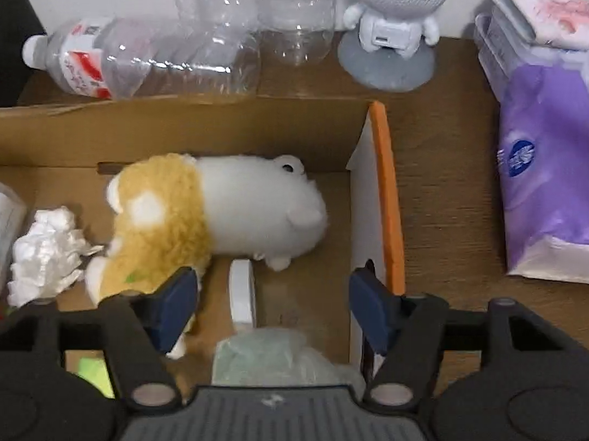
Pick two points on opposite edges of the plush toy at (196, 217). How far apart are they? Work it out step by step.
Physical span ≈ 10.9 cm
Edges: (114, 232), (320, 195)
Apparent span = sqrt((320 - 114)^2 + (232 - 195)^2) = 209 px
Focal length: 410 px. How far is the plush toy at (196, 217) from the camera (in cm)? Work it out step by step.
Distance = focal length * physical span / apparent span = 410 * 10.9 / 209 = 21.4 cm
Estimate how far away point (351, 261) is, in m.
0.232
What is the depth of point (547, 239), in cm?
17.2
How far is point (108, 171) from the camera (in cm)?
27.6
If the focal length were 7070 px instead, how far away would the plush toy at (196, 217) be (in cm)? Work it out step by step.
Distance = focal length * physical span / apparent span = 7070 * 10.9 / 209 = 368.7 cm
